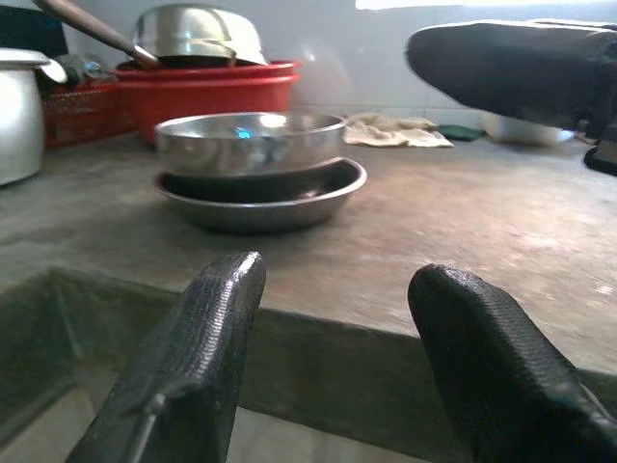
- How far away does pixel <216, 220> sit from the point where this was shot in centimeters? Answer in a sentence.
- The distance between the camera and pixel <216, 220> comes out to 25.7 centimeters.
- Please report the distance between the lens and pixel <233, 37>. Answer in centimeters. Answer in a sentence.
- The camera is separated from pixel <233, 37> by 51.9 centimeters.
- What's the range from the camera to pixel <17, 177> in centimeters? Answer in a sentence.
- In camera coordinates, pixel <17, 177> has a depth of 39.5 centimeters.
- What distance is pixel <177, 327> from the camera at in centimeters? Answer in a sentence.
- From the look of it, pixel <177, 327> is 6.4 centimeters from the camera.
